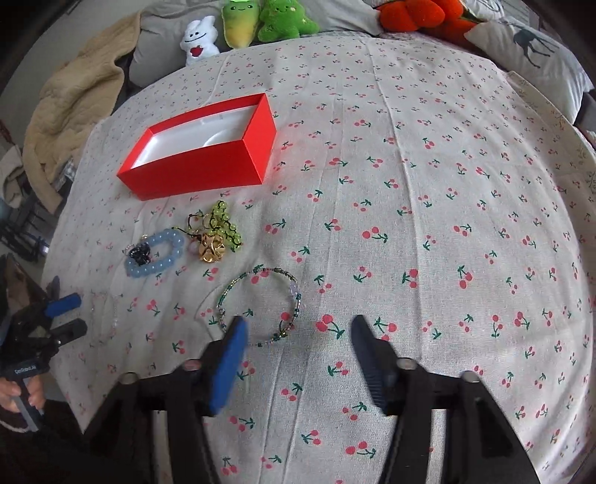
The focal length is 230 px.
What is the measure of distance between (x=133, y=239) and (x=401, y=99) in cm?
38.5

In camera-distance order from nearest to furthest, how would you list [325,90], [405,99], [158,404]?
1. [158,404]
2. [405,99]
3. [325,90]

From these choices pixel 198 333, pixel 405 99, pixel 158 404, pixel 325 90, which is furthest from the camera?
pixel 325 90

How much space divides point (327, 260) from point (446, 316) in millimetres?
94

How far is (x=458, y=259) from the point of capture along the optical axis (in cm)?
14.2

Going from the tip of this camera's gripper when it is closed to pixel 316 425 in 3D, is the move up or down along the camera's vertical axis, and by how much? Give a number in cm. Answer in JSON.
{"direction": "down", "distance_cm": 6.2}

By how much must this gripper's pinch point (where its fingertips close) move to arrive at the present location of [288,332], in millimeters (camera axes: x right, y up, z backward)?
(-8, -8, -12)

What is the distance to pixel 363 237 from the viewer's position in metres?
0.16

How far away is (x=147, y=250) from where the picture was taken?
19.9cm

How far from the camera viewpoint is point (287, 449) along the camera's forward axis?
0.11 m

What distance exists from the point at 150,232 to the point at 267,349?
0.610 ft

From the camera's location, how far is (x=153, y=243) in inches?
8.11

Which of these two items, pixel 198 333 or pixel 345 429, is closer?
pixel 345 429

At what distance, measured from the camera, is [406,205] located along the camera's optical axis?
167 mm

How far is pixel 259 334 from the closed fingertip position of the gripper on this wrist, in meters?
0.03

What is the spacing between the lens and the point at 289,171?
0.20m

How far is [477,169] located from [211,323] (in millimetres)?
285

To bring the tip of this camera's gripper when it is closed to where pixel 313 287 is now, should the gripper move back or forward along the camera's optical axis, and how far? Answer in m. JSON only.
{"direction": "forward", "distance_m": 0.025}

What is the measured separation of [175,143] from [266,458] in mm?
320

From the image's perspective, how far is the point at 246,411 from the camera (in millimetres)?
122

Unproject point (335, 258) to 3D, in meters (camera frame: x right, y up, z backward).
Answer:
(0.026, 0.003, -0.162)

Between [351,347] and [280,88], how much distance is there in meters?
0.36

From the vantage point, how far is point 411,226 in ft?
0.52

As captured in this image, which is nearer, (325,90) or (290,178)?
(290,178)

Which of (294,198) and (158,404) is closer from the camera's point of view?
(158,404)

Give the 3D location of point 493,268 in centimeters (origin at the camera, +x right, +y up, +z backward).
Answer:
(15.1, -0.5, -13.2)

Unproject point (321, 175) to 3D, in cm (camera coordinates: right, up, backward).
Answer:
(2.0, 7.7, -19.4)
